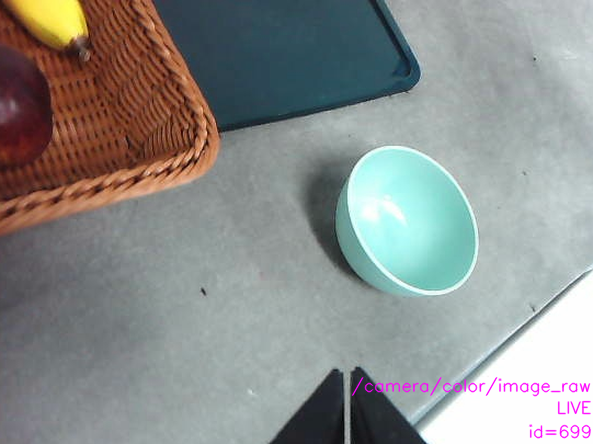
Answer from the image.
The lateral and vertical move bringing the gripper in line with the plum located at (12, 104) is 0.16 m to the left and 0.06 m up.
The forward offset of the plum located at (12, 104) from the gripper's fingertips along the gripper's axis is 0.15 m.
